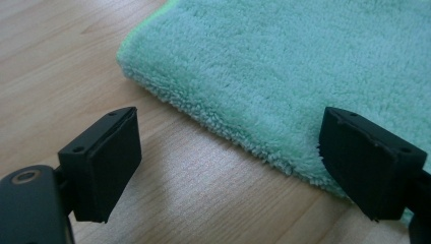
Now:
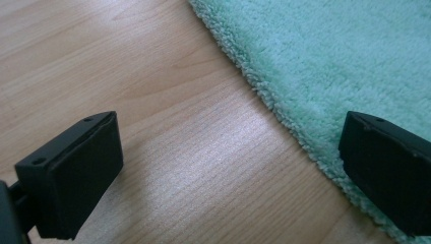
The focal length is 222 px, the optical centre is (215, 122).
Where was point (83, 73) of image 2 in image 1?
[49, 88]
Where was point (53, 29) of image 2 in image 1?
[24, 44]
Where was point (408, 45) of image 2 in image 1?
[372, 54]
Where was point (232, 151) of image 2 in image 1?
[184, 166]
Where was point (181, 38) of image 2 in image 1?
hidden
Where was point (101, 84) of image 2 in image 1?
[65, 99]
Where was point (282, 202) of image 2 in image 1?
[229, 218]
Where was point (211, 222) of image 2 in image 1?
[158, 236]
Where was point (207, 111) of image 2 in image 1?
[164, 125]
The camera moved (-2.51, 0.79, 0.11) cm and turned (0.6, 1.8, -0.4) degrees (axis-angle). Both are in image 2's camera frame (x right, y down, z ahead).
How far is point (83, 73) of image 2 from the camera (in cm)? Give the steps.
Same point in image 1: (49, 88)
Lens distortion: small
Corrected for the turn = (49, 88) rotated by (-0.6, -1.8, 0.4) degrees = (38, 88)
Shift in x = 38 - 83 = -45 px
Pixels from centre = 38 - 215 = -177 px
Depth = (focal length × move right - pixels from centre × move ahead) / shift = (222 × (-2.51) - (-177) × 0.11) / (-45) = (-557.22 - (-19.47)) / (-45) = -537.75 / (-45) = 11.9 cm
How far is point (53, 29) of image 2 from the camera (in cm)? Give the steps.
Same point in image 1: (24, 44)
Lens distortion: small
Corrected for the turn = (24, 44) rotated by (-0.6, -1.8, 0.4) degrees = (13, 43)
Shift in x = 13 - 53 = -40 px
Pixels from centre = 13 - 215 = -202 px
Depth = (focal length × move right - pixels from centre × move ahead) / shift = (222 × (-2.51) - (-202) × 0.11) / (-40) = (-557.22 - (-22.22)) / (-40) = -535 / (-40) = 13.4 cm
